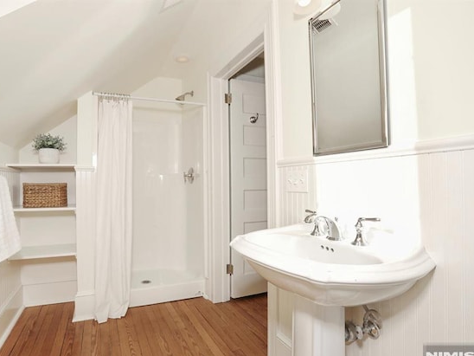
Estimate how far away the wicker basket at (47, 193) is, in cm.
209.8
